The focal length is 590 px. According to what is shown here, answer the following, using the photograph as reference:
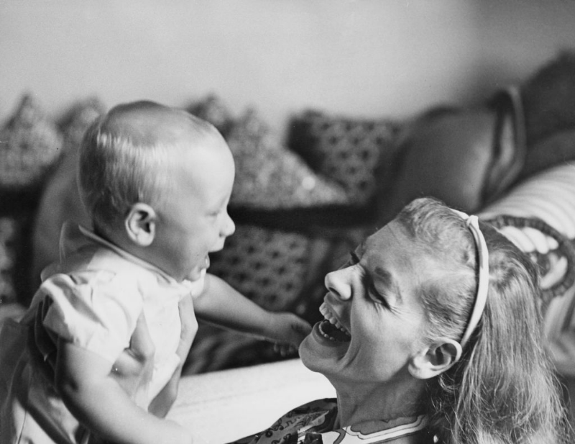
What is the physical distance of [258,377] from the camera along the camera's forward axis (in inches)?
29.0

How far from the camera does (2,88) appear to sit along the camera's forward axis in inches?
32.1

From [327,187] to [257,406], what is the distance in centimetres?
57

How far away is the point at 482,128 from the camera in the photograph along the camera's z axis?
1.16 meters

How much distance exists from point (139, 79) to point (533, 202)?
0.67 m

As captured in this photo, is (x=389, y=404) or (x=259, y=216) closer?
(x=389, y=404)

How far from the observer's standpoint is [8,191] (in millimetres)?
892

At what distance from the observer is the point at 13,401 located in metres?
0.54

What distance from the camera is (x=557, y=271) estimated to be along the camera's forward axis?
0.96 meters

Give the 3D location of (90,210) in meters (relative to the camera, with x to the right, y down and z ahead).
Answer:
(-0.16, -0.01, 0.49)

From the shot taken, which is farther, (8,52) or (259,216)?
(259,216)

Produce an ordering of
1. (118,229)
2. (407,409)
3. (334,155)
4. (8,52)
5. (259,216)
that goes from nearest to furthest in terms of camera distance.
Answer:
(118,229) < (407,409) < (8,52) < (259,216) < (334,155)

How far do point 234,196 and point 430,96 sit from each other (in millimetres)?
415

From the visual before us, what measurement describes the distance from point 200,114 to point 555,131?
27.0 inches

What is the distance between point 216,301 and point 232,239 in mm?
267

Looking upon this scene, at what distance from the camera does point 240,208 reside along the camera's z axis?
1.04 metres

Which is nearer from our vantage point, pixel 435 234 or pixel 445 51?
pixel 435 234

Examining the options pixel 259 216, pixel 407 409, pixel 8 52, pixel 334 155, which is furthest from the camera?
pixel 334 155

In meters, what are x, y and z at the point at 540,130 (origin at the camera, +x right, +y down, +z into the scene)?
(0.50, -0.18, 1.17)

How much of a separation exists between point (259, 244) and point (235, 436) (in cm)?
31

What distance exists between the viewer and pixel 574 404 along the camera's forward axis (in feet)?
2.76

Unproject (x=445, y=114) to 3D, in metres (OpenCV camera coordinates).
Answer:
(0.30, -0.21, 1.14)

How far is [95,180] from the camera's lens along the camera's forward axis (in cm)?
47
